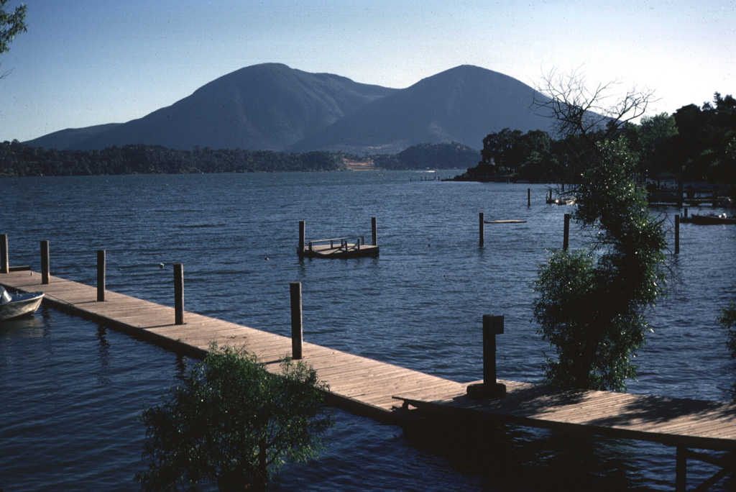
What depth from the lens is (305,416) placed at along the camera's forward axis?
10047 mm

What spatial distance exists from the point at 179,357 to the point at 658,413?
503 inches

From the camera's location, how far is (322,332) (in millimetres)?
24766

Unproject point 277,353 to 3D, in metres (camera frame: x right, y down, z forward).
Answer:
(-2.31, 2.73, 17.81)

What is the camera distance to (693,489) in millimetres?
11609

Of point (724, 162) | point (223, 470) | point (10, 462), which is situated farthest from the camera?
point (724, 162)

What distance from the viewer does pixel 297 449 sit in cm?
1066

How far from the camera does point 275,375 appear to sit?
10320 mm

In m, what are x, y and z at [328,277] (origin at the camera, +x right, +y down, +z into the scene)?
(-2.22, 1.74, 38.94)

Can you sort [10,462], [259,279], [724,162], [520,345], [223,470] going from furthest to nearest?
[259,279] > [520,345] > [724,162] > [10,462] > [223,470]

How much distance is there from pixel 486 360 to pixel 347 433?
3242mm

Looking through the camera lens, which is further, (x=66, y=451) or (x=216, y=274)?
(x=216, y=274)

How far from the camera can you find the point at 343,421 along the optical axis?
14.4 meters

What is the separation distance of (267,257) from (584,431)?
39299mm

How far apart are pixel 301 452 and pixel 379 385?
210 inches

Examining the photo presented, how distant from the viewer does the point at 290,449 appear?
10141 millimetres

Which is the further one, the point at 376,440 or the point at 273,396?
the point at 376,440

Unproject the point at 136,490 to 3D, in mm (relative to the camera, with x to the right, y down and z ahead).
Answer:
(-3943, 4176, 11945)

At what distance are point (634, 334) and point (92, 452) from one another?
11.0 metres

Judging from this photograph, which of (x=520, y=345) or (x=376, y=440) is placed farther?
(x=520, y=345)

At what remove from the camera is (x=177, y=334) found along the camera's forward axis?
20203 mm

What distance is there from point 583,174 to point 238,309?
728 inches

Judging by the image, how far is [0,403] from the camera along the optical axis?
16156mm
